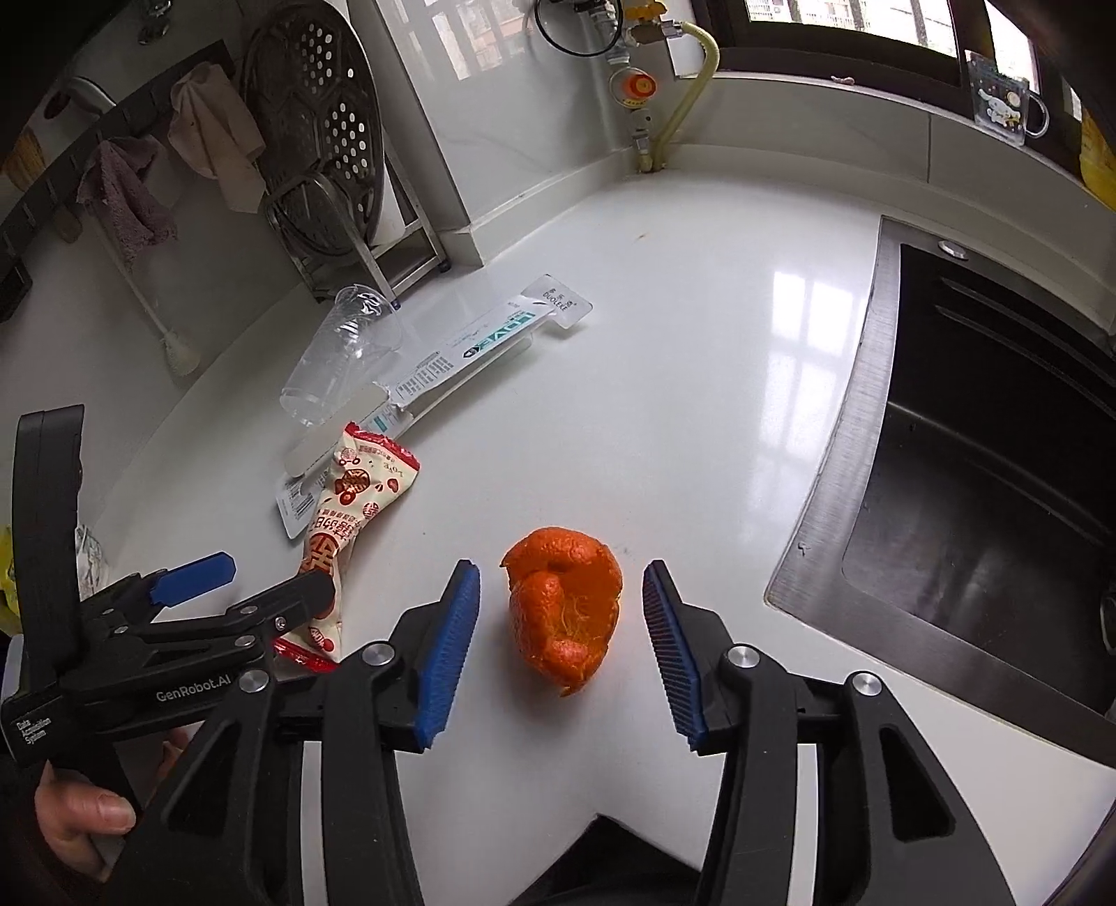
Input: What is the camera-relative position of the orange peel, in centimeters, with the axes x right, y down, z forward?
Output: 0.2, 4.1, 12.8
